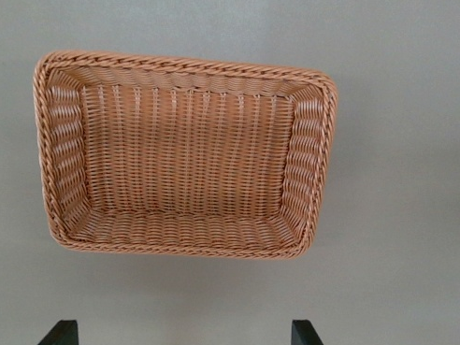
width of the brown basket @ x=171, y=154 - 23.8 cm
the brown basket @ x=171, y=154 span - 33.9 cm
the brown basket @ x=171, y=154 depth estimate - 48.7 cm
